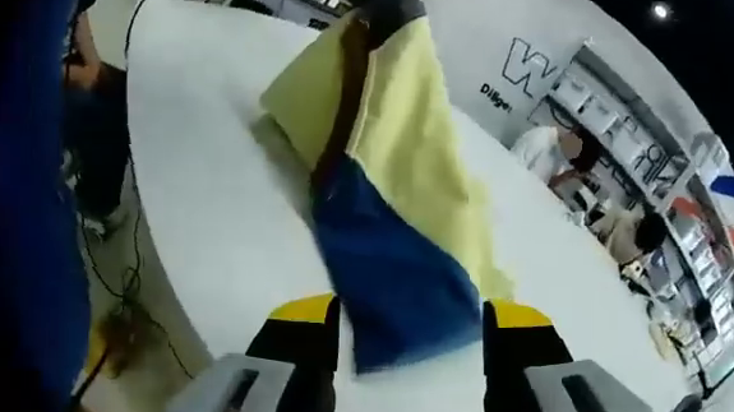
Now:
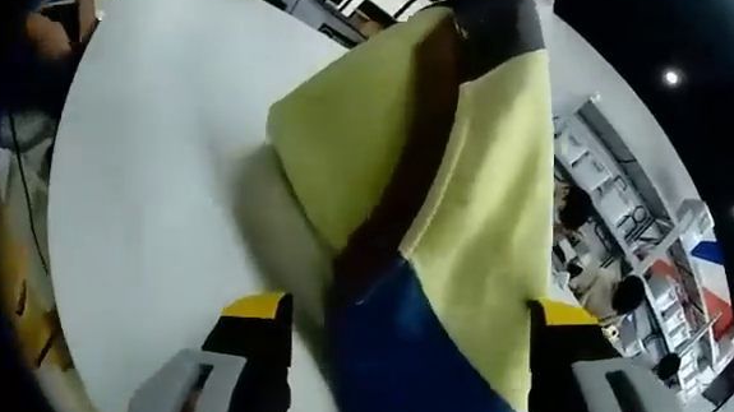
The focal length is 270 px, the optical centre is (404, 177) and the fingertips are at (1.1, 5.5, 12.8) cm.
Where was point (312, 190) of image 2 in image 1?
[302, 135]
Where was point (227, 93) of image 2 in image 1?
[234, 87]
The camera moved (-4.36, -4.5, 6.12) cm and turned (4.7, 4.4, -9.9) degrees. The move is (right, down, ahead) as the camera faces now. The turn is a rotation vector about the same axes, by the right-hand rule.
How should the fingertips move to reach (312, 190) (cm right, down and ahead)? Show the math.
Match in image 1: (302, 135)
Lens distortion: too large to triangulate
Depth ≈ 16.7 cm
Right of the camera ≈ -6.0 cm
Down from the camera ≈ 0.9 cm
From the fingertips = (right, down, depth) − fingertips = (-6.0, 0.9, 16.7) − (1.1, 5.5, 12.8) = (-7.1, -4.6, 3.9) cm
Between the fingers? no
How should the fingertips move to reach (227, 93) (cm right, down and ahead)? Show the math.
Match in image 1: (234, 87)
Lens distortion: too large to triangulate
Depth ≈ 19.6 cm
Right of the camera ≈ -15.9 cm
Down from the camera ≈ -7.5 cm
From the fingertips = (right, down, depth) − fingertips = (-15.9, -7.5, 19.6) − (1.1, 5.5, 12.8) = (-17.0, -13.0, 6.8) cm
Between the fingers? no
